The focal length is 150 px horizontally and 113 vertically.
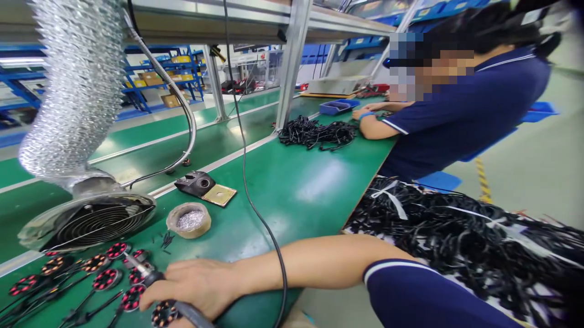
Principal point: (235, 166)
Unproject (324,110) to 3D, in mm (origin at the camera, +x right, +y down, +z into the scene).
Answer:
(556, -462, 903)

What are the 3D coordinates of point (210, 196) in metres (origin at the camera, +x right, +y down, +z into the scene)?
(-0.066, 0.111, 0.397)

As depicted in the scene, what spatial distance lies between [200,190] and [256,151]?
318 millimetres

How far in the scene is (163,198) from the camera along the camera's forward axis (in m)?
0.420

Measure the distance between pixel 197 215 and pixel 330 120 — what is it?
1.071m

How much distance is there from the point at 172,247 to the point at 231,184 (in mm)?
236

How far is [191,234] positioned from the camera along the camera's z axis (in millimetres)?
291

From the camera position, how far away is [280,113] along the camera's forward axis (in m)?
0.639

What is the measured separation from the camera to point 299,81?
6.010 feet

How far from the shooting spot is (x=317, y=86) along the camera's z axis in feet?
4.341

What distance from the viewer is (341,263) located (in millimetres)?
207

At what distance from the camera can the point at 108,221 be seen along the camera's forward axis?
269 millimetres

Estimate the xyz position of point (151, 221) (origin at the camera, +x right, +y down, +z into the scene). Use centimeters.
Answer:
(-20.4, 17.9, 35.6)

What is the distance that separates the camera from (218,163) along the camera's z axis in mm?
540

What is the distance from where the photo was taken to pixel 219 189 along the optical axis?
16.31 inches
